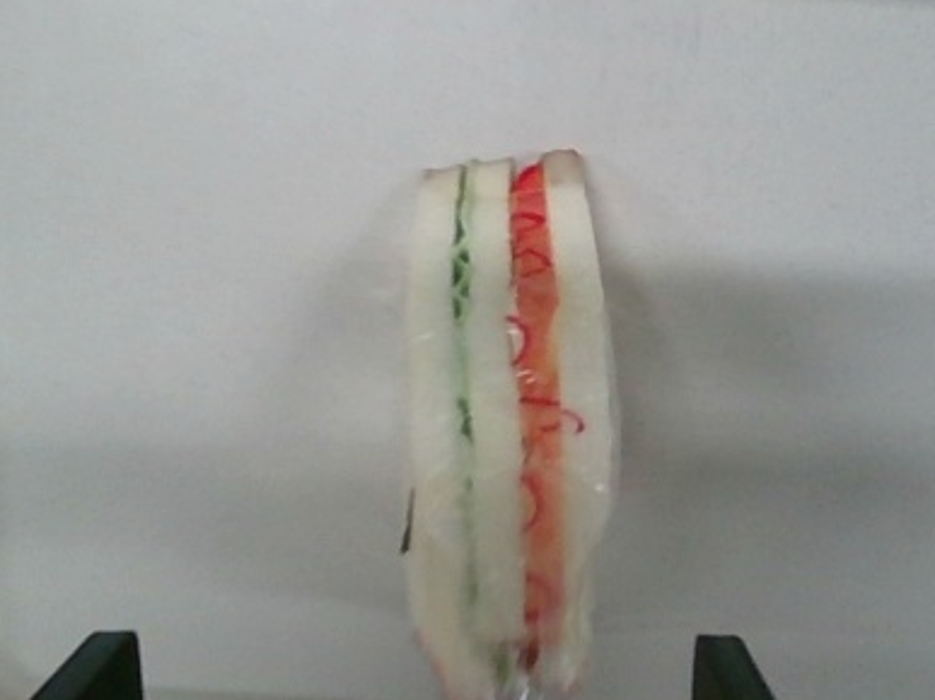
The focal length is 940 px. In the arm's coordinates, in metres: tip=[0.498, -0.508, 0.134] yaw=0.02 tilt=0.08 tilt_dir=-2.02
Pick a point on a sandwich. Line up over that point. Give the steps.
Sandwich: pixel (508, 459)
Where the gripper would land: (446, 531)
Gap right in the picture: about 0.014 m
Gap up in the picture: about 0.015 m
Picture right, in the arm's axes = (cos(yaw), sin(yaw)) = (cos(0.02), sin(0.02)) = (1.000, 0.020)
Picture up, in the arm's axes = (-sin(yaw), cos(yaw)) = (-0.020, 1.000)
Move = gap right * picture right + gap up * picture up = 0.014 * (1.000, 0.020) + 0.015 * (-0.020, 1.000) = (0.014, 0.015) m
Goal = tip + move = (0.498, -0.508) + (0.014, 0.015) = (0.512, -0.493) m
Distance to move = sqrt(0.014^2 + 0.015^2) = 0.021 m
Already lined up (within 0.02 m)? 0.021 >= 0.02, so no
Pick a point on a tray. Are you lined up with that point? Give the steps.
Tray: pixel (148, 240)
Where the gripper would land: (446, 531)
Gap right in the picture: about -0.096 m
Gap up in the picture: about 0.056 m
Picture right, in the arm's axes = (cos(yaw), sin(yaw)) = (cos(0.02), sin(0.02)) = (1.000, 0.020)
Picture up, in the arm's axes = (-sin(yaw), cos(yaw)) = (-0.020, 1.000)
Move = gap right * picture right + gap up * picture up = -0.096 * (1.000, 0.020) + 0.056 * (-0.020, 1.000) = (-0.097, 0.054) m
Goal = tip + move = (0.498, -0.508) + (-0.097, 0.054) = (0.401, -0.454) m
Distance to move = sqrt((-0.097)^2 + 0.054^2) = 0.111 m
Lined up (within 0.02 m)? 0.111 >= 0.02, so no
